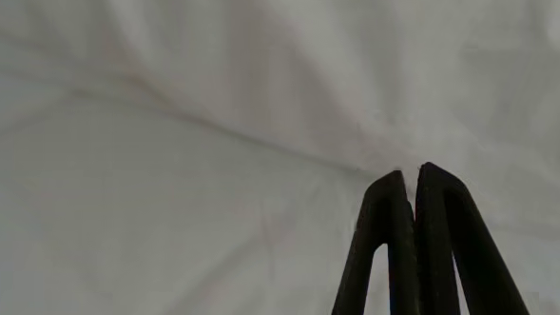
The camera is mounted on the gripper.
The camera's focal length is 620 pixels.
Who's closer to the camera, the surface at 284,261 or the surface at 534,72? Answer in a sentence.

Comparing the surface at 284,261 with the surface at 534,72, the nearer to the camera is the surface at 534,72.

Give me the depth of the surface at 123,37. Answer in m. Answer in a sentence.

Measured from the camera, the surface at 123,37 is 0.230 metres away.

If you stretched a string from the surface at 212,28 straight to the surface at 503,28, how long would it be? Answer in m. Answer in a sentence.

The surface at 212,28 and the surface at 503,28 sit about 0.110 metres from each other.

Along the viewing direction, how far away is the surface at 212,28? Answer in m. Answer in a sentence.

The z-distance from the camera to the surface at 212,28 is 0.233 metres.

Can you tell how far the surface at 356,94 is from the camera? Answer in m. Answer in a sentence.

In camera coordinates, the surface at 356,94 has a depth of 0.251 metres.

How far is the surface at 356,94 to the surface at 284,261? Answer in m. Answer in a sentence.

In the real scene, the surface at 356,94 and the surface at 284,261 are separated by 0.083 metres, point to point.

